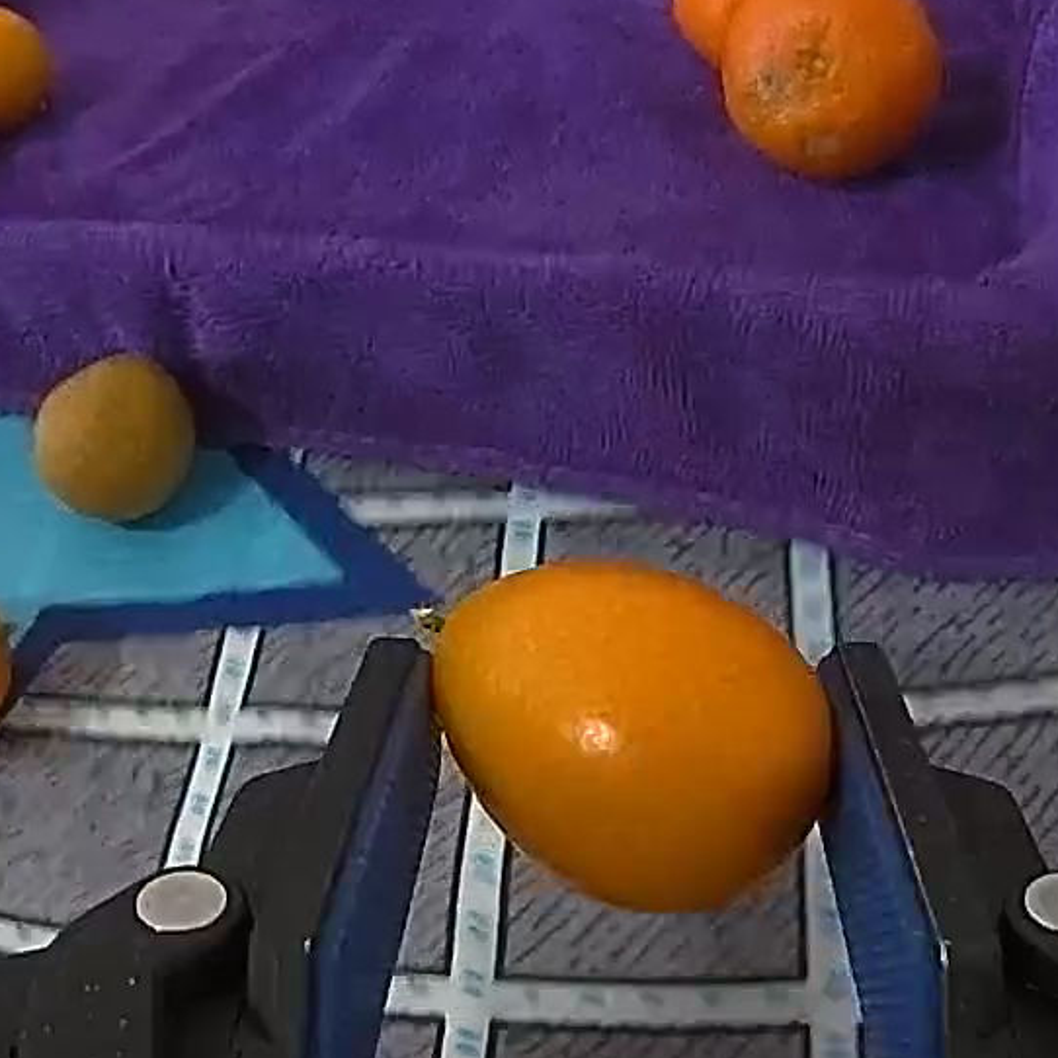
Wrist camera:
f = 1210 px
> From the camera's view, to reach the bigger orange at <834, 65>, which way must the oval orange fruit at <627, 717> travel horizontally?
Right.
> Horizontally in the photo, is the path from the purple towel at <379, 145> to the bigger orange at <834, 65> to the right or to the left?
Right.
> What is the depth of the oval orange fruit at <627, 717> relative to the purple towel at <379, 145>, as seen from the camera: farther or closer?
Closer.
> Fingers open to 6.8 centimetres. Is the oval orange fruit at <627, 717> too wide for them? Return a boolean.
False
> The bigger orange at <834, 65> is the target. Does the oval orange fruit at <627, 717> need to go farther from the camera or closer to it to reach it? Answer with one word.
Farther.
